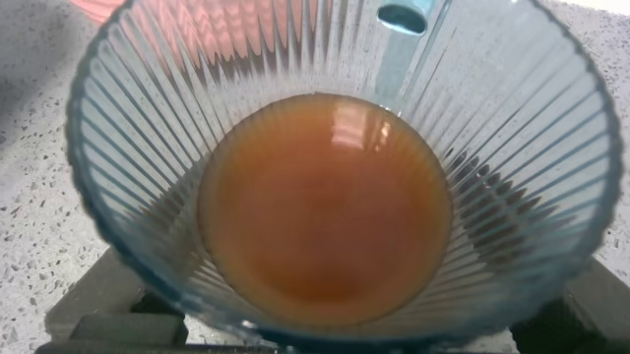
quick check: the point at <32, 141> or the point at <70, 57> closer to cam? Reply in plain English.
The point at <32, 141> is nearer the lens.
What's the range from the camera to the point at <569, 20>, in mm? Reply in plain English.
239 mm from the camera.
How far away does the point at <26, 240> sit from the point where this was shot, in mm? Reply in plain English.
Its depth is about 142 mm.
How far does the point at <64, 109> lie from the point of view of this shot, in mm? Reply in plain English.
It's roughly 178 mm from the lens.
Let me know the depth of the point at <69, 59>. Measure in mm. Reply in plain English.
It's about 196 mm away.
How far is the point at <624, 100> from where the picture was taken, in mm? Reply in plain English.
Roughly 202 mm.
